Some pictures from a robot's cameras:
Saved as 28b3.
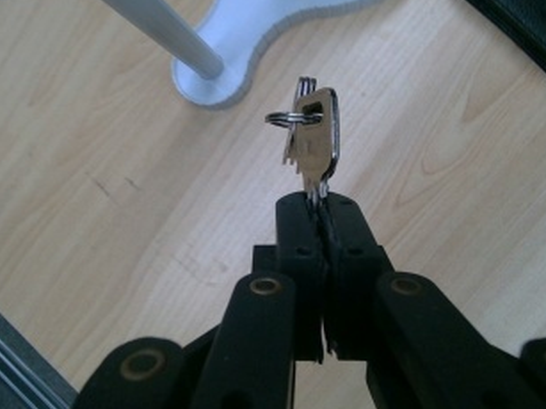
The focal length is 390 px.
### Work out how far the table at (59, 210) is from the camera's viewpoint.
~0.320 m

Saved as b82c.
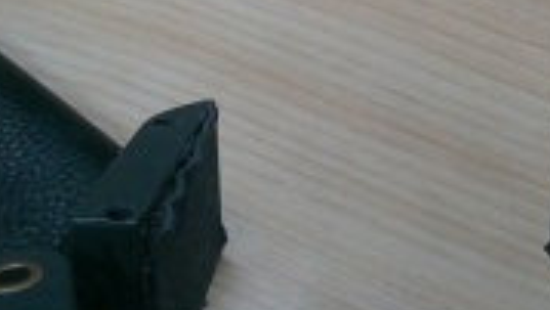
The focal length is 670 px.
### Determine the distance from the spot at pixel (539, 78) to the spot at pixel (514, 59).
~0.009 m

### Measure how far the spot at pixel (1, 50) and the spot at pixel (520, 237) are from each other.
~0.149 m

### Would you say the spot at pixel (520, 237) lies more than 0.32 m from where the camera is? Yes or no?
no

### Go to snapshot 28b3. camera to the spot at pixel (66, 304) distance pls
~0.320 m

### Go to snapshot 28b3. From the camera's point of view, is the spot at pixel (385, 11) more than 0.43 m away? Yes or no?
no

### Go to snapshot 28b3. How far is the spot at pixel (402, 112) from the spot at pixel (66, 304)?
~0.303 m

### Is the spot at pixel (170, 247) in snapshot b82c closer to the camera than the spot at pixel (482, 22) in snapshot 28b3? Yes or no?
yes

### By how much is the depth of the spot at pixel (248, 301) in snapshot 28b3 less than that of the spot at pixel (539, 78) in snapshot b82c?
0.118 m

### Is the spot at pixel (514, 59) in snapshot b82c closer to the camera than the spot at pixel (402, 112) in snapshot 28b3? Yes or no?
yes

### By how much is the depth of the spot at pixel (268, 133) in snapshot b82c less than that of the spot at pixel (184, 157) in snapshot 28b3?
0.120 m

